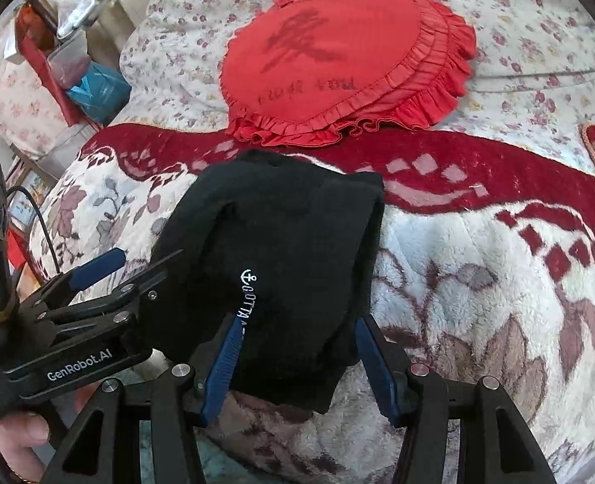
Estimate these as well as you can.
The distance from the camera to the spot at column 271, row 139 is 30 centimeters.
The range from the camera to the spot at column 228, row 199 is 18 centimeters.
The estimated depth of the spot at column 350, row 383 from the camera is 14 centimeters.
A straight line from the spot at column 387, row 344 to the spot at column 99, row 167 would be 62 centimeters long.
Looking at the spot at column 387, row 344 and the spot at column 320, row 286, the one further back is the spot at column 320, row 286.
The estimated distance from the spot at column 320, row 286 to the spot at column 350, row 383 is 7 centimeters.
Between the spot at column 327, row 310 and the spot at column 99, row 167, the one closer to the camera is the spot at column 327, row 310.
